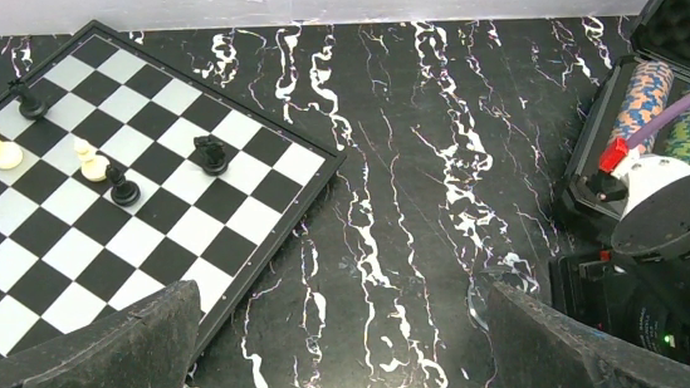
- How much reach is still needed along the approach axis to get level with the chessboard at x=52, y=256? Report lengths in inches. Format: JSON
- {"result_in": 6.4}
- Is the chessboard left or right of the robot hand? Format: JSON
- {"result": "left"}
